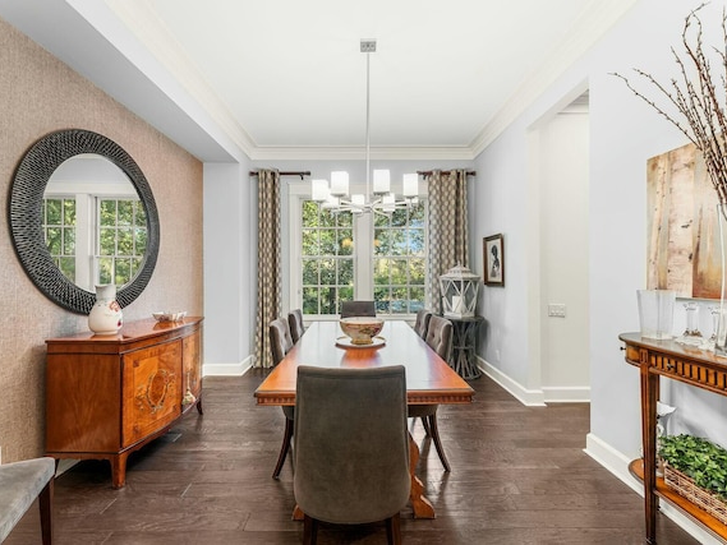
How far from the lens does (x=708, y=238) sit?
5.99 ft

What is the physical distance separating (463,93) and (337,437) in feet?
11.1

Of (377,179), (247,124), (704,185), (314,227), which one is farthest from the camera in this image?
(314,227)

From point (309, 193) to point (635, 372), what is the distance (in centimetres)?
411

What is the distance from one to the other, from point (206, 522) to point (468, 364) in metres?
3.31

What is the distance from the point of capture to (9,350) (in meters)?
2.17

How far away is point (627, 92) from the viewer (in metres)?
2.39

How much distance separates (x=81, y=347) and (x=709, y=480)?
308 centimetres

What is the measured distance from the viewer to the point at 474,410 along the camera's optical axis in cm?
364

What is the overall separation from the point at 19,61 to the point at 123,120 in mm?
1028

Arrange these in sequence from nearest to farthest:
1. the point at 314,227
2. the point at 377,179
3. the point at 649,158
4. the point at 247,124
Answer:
the point at 649,158 < the point at 377,179 < the point at 247,124 < the point at 314,227

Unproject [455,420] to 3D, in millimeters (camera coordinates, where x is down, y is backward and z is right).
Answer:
(1229, -3391, 762)

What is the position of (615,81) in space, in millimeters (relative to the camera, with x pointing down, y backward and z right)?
(-1172, -2511, 1539)

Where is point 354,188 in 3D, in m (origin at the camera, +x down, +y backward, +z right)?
(-1.10, -5.35, -0.12)

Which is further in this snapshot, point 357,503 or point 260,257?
point 260,257

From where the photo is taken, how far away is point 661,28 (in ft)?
6.93

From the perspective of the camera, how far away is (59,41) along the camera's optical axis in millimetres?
2303

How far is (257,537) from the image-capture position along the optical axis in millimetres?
1934

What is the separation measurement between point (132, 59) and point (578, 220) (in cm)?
384

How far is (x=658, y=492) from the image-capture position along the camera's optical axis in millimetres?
1783

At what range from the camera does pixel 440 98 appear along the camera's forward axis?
388 cm

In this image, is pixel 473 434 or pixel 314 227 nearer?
pixel 473 434

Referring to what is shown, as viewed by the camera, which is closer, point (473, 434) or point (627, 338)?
point (627, 338)
